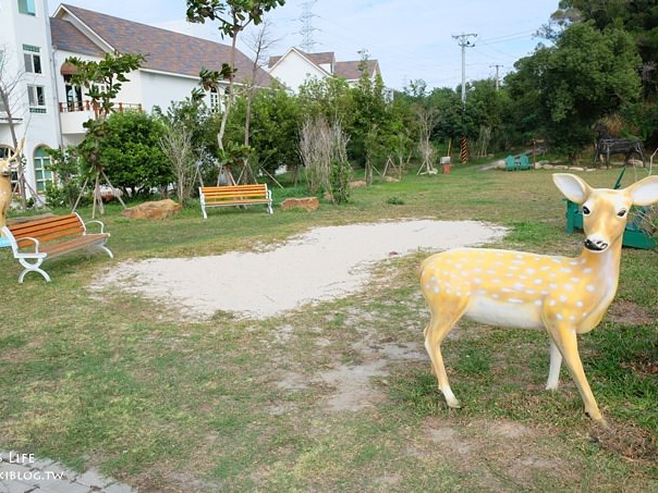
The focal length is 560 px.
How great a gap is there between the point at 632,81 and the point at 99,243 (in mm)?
22764

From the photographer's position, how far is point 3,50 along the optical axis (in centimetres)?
2081

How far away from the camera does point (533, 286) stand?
333cm

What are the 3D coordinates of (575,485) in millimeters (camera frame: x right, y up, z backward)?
(1194, -1161, -2754)

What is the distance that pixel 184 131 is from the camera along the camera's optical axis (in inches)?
628

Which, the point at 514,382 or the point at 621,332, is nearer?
the point at 514,382

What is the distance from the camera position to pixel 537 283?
334 centimetres

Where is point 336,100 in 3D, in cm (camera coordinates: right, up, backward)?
(25, 532, -2050)

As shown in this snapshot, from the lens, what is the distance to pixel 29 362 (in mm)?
4491

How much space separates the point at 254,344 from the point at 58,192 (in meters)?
13.4

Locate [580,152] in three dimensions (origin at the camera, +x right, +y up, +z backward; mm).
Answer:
(11752, 4391, -26626)

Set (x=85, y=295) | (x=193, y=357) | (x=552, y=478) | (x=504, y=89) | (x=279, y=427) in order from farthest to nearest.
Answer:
(x=504, y=89) > (x=85, y=295) > (x=193, y=357) > (x=279, y=427) > (x=552, y=478)

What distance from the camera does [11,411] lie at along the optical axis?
367cm

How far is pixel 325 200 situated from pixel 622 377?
11.5 metres

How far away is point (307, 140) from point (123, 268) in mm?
9646

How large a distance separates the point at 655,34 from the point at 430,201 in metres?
17.9

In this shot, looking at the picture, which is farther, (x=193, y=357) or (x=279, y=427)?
(x=193, y=357)

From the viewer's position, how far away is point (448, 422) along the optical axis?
134 inches

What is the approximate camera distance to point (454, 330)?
504 cm

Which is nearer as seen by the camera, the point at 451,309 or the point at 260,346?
the point at 451,309

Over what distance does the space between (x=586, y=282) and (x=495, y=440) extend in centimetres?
104

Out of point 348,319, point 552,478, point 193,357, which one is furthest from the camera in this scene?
point 348,319

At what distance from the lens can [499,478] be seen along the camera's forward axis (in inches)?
112
